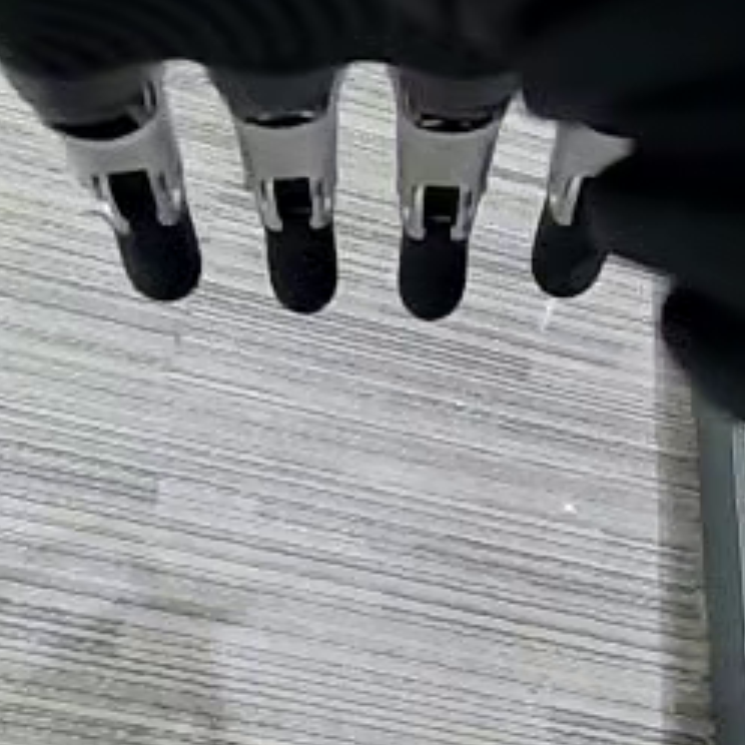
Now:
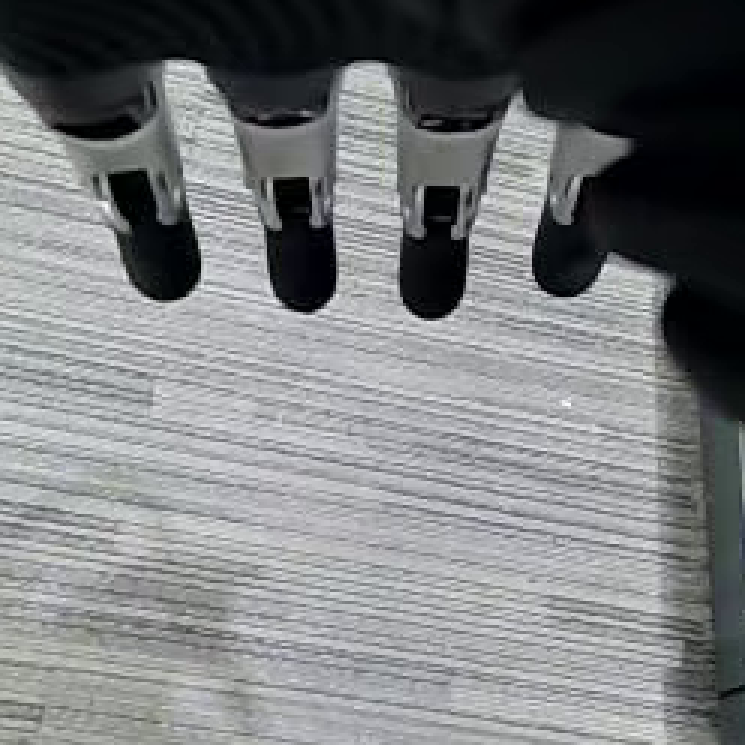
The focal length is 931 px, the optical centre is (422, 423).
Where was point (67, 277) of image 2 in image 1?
[79, 373]
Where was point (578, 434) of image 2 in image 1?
[581, 539]
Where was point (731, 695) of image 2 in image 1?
out of view
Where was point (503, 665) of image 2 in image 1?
out of view
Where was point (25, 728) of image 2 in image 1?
out of view
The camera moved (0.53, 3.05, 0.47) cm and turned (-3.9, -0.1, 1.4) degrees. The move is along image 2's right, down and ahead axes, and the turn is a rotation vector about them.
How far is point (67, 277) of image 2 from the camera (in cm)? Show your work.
Same point in image 1: (79, 373)
Lens distortion: small
Corrected for the turn = (79, 373) rotated by (3.9, 0.1, -1.4) degrees = (77, 318)
Disparity in y = 318 - 277 = 41 px
Pixels from centre = 318 - 423 = -105 px
Depth = (focal length · move down - pixels from centre · move ahead) / disparity = (931 · 3.05 - (-105) · 0.47) / 41 = (2839.55 - (-49.35)) / 41 = 2888.9 / 41 = 70.5 cm
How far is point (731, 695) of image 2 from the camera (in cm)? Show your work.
Same point in image 1: out of view, so can't triangulate
Depth by eye ≈ 62.5 cm
